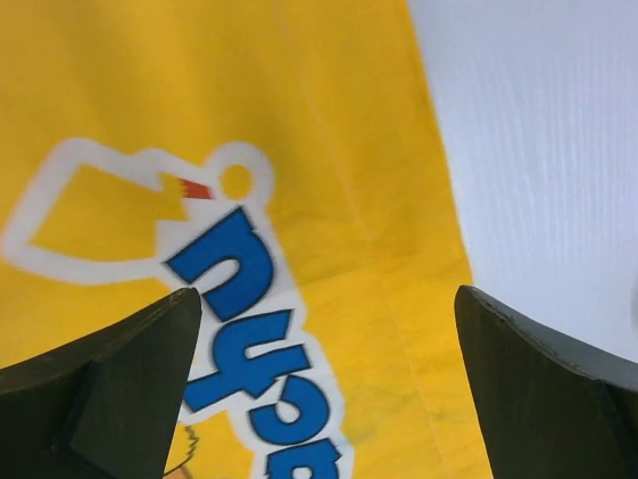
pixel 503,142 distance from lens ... 8 inches.
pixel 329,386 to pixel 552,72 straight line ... 7 inches.
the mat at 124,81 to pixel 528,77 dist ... 7 inches.
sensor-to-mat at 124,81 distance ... 7 inches.
